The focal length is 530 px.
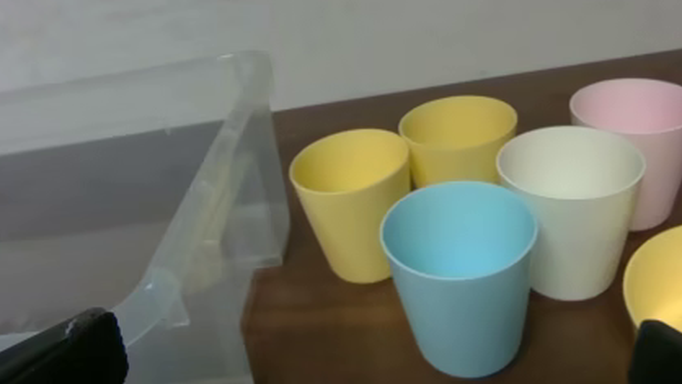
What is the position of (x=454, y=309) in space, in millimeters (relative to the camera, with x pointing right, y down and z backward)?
(51, 52, -238)

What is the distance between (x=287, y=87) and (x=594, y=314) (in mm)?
416

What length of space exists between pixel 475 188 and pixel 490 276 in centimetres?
6.7

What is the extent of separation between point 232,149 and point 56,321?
217 millimetres

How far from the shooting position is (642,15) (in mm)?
543

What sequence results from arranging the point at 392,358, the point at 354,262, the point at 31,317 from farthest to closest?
the point at 31,317 > the point at 354,262 > the point at 392,358

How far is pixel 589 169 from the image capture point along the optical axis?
1.008ft

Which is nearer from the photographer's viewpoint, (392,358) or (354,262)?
(392,358)

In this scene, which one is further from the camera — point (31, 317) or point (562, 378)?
point (31, 317)

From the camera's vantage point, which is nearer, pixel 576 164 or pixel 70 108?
pixel 576 164

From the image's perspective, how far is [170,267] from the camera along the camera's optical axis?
0.19 metres

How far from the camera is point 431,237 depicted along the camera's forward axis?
0.954 feet

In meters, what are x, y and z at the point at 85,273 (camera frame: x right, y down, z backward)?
(-0.196, 0.062, -0.420)

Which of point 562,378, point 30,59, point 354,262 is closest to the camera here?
point 562,378

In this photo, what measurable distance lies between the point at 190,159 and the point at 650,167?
325mm

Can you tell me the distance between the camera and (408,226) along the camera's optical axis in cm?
28.1

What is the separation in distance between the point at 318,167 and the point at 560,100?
0.960 feet

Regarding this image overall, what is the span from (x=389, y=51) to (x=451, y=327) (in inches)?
15.53

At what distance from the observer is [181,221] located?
0.699ft

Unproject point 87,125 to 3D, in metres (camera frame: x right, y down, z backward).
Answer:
(-0.195, -0.052, -0.415)

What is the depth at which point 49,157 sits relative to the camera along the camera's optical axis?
1.420ft

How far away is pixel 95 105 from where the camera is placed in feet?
1.33

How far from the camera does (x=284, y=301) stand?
1.171 ft
